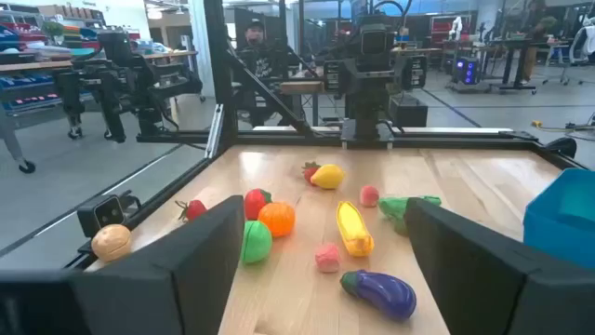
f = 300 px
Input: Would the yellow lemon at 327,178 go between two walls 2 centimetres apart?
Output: no
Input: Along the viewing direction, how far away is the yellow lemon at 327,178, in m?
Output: 0.529 metres
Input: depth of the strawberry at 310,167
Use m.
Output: 0.567 metres
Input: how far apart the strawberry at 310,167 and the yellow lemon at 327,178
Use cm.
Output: 5.1 centimetres
